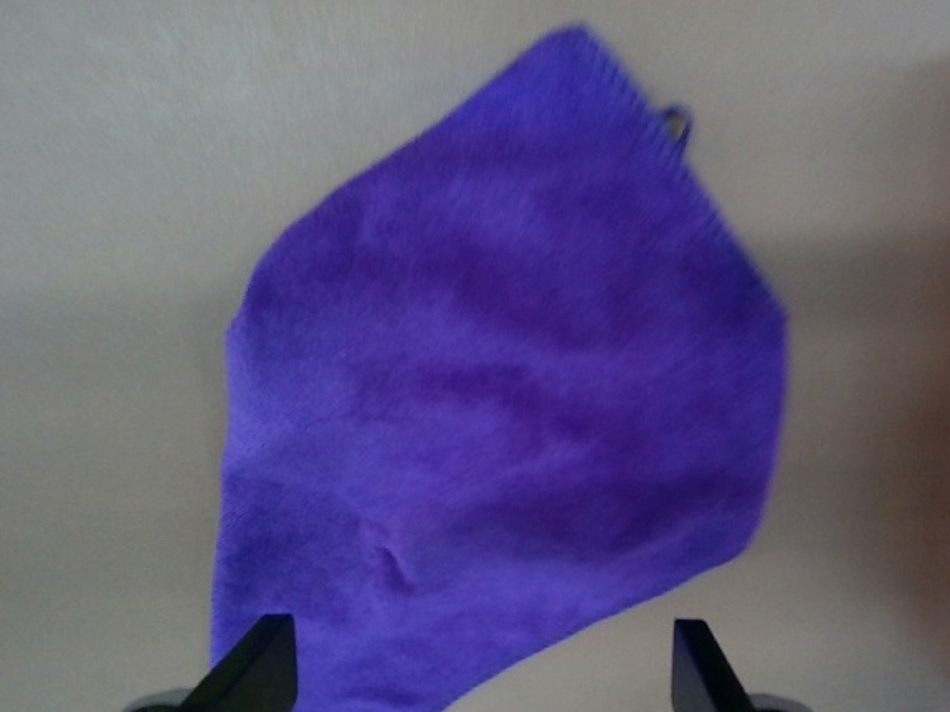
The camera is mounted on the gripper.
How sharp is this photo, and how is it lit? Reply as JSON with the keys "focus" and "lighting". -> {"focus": "slightly blurry", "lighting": "dim and uneven"}
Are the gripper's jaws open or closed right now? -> Open, with the jaws apart
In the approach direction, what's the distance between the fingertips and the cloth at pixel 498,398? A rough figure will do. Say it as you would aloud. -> six centimetres
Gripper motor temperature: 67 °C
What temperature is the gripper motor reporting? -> The gripper motor is reporting 67 °C.
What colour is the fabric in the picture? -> The fabric is a vivid bluish purple.
